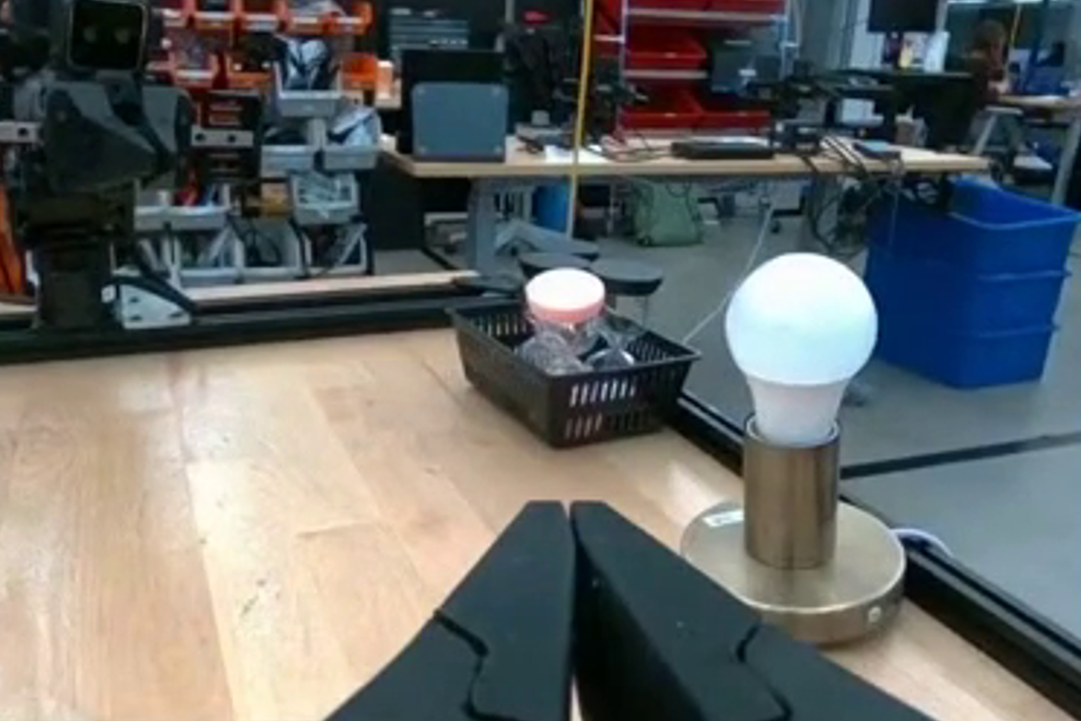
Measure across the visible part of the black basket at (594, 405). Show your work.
True span ≈ 15.2 cm
Edge pixels: (462, 360), (676, 403)
Span in pixels = sqrt((676 - 462)^2 + (403 - 360)^2) = 218 px
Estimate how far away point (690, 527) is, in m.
0.452
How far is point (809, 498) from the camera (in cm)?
40.0
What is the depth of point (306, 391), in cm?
65.0
